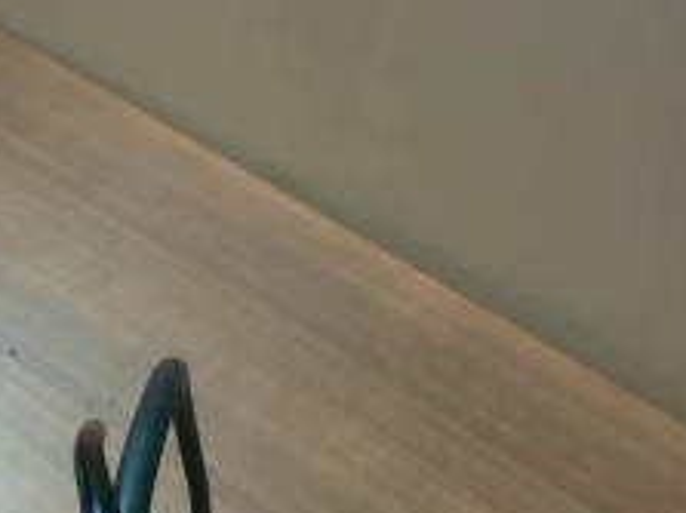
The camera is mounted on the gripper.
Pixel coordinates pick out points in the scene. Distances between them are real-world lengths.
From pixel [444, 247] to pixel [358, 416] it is 0.149 meters.
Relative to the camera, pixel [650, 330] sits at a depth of 0.645 meters.
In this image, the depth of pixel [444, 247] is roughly 0.699 meters.
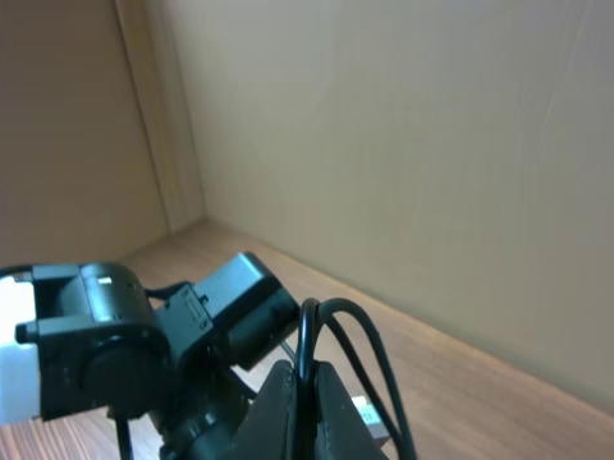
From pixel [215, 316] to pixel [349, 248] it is 0.557 meters.
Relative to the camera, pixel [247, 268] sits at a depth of 0.284 meters.
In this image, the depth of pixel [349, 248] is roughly 0.801 meters.
